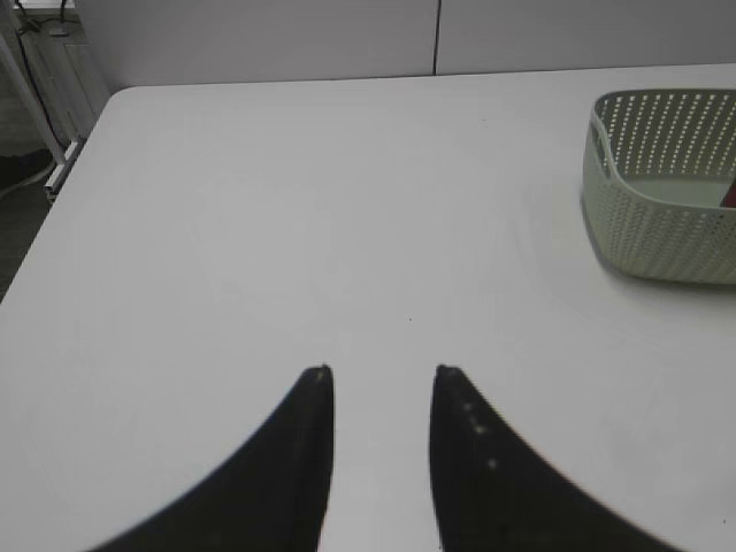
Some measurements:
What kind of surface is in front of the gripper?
A plain white tabletop
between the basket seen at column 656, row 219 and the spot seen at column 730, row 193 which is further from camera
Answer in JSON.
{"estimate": "spot seen at column 730, row 193"}
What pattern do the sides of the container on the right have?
They are covered in rows of small holes.
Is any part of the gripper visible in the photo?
Yes, two dark gripper fingers are visible at the bottom.
